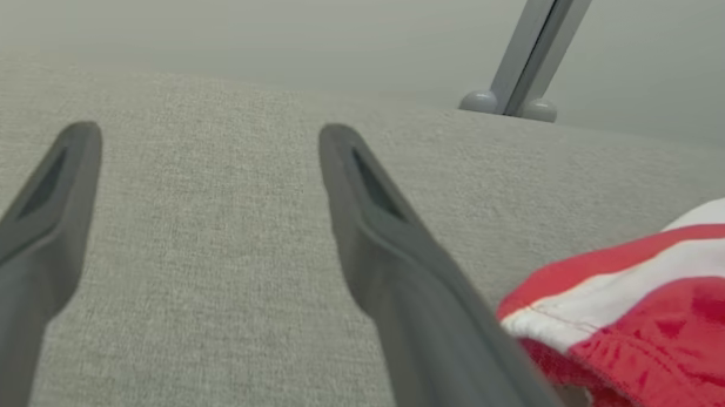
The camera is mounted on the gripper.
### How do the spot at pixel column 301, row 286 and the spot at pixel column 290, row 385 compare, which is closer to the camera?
The spot at pixel column 290, row 385, by the look of it.

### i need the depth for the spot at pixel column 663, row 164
40.5 centimetres or so.

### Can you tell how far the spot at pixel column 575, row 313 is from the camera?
Its depth is about 20.6 centimetres.

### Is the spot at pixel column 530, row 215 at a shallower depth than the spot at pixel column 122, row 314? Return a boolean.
false

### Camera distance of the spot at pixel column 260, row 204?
About 26.8 centimetres.

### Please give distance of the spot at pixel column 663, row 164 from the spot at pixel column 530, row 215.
That's roughly 14.3 centimetres.

